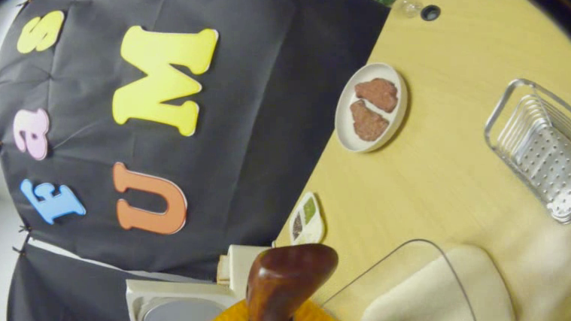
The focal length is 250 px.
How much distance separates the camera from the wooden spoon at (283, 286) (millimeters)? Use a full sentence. The z-distance from the camera to the wooden spoon at (283, 286) is 76 millimeters.
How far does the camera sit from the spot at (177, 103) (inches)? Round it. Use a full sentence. Measured from the camera, the spot at (177, 103) is 25 inches away.
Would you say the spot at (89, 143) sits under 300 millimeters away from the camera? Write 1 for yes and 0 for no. 0
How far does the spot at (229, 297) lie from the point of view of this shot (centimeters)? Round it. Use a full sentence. The depth of the spot at (229, 297) is 36 centimeters.
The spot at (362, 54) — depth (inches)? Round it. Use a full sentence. The camera is separated from the spot at (362, 54) by 24 inches.
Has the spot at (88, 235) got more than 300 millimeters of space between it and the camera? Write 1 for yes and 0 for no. 1
